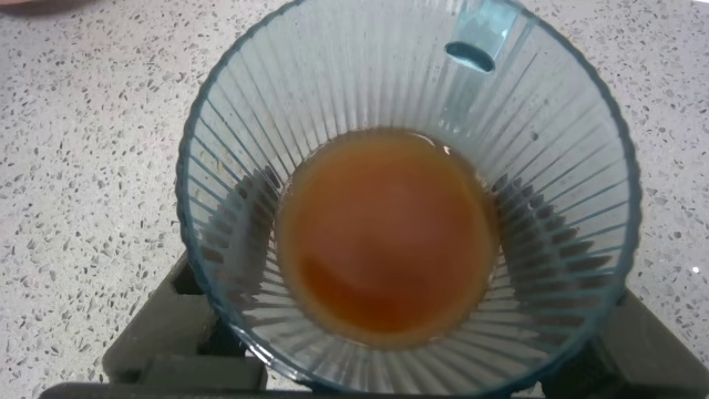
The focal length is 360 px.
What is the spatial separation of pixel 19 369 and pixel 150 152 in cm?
11.2

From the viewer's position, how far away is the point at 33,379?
154mm

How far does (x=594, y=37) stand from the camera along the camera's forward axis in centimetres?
20.6

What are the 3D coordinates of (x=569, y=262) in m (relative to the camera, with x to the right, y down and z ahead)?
(0.054, 0.014, 0.088)

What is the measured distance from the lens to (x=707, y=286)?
15.9cm

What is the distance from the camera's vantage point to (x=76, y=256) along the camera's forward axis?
172mm

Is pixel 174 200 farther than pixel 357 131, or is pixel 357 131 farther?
pixel 174 200

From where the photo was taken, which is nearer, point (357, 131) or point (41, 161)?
point (357, 131)

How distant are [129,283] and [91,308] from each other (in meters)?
0.02

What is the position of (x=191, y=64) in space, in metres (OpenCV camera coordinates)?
(-0.093, -0.081, 0.208)

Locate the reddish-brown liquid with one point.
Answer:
(386, 235)

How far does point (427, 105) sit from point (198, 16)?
0.17 metres

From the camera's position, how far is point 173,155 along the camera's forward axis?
0.19 metres

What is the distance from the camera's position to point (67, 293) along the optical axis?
0.17 m

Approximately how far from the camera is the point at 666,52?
0.660 feet

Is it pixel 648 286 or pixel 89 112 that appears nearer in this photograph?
pixel 648 286

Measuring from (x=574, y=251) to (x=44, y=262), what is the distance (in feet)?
0.72

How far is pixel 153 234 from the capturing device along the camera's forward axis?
175 millimetres
